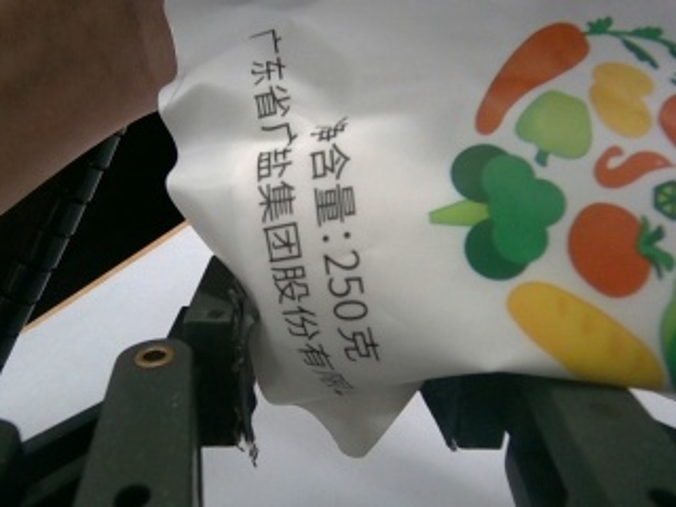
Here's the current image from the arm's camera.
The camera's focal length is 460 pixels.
Of the bag at (482, 178) and point (446, 423), the lower depth value goes to the bag at (482, 178).
distance from point (197, 167) to the bag at (482, 178) is roughly 4.3 centimeters
Point (45, 96) is at a depth of 10.8 centimeters.
The camera's distance to point (423, 273) comes out to 6.5 centimeters.
Relative to the camera, point (89, 404) sits at a depth of 26.3 centimeters.
From where the picture was taken, point (258, 167) is about 6.9 centimeters away.
Of point (197, 167) and point (410, 474), the more remote from the camera is point (410, 474).
